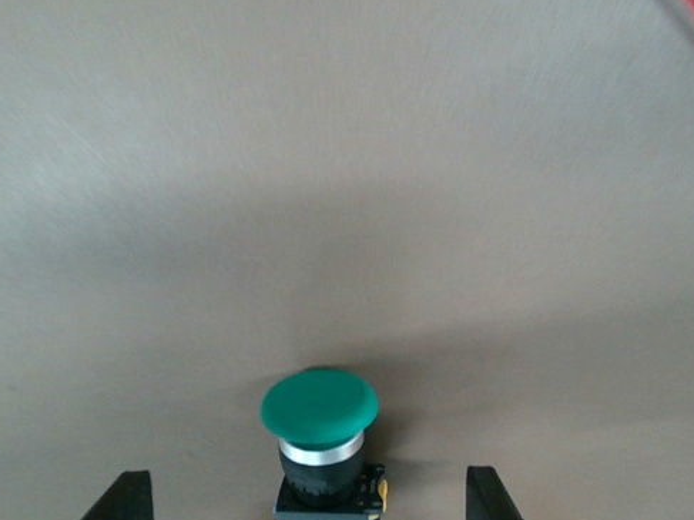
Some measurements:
What translation, sideways and vertical only, points the jaws at the table-bound green button at pixel (319, 412), in cm? Leave out the unit. Positive means left and up.
=> (-0.2, 1.7)
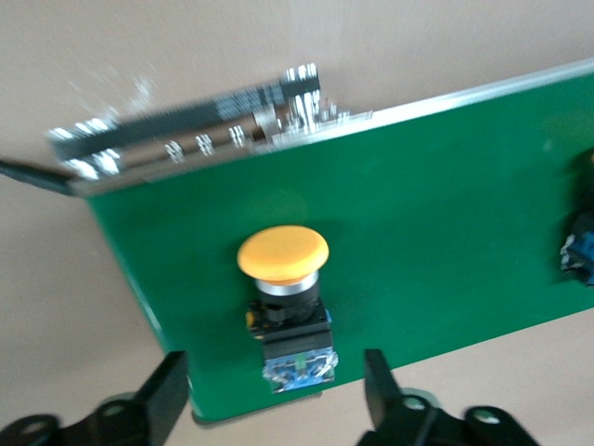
What translation, sideways and vertical only, points the jaws at the belt at pixel (436, 223), in cm? Leave out the unit. Count left and up as positive.
=> (-8.1, 6.2)
